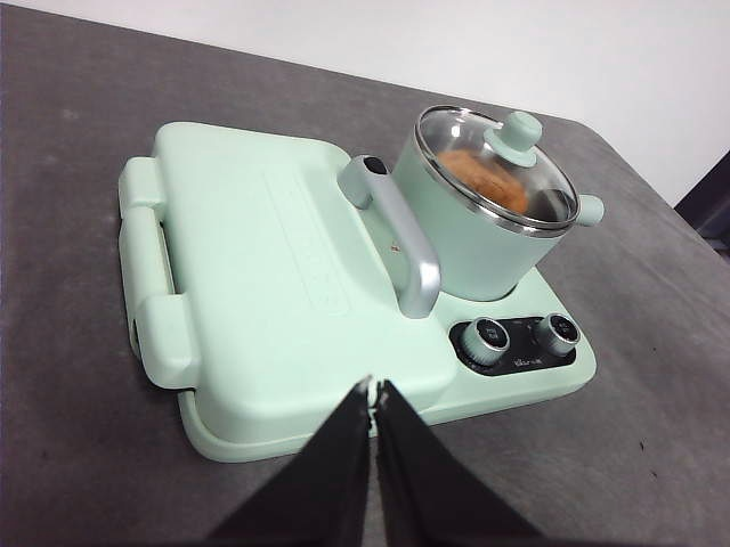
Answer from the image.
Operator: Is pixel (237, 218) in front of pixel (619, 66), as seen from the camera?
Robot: yes
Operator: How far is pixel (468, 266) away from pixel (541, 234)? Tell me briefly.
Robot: It's about 60 millimeters.
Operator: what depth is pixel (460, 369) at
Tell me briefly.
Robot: It's 381 millimeters away.
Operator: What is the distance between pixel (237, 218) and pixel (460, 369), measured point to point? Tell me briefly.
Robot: Just about 192 millimeters.
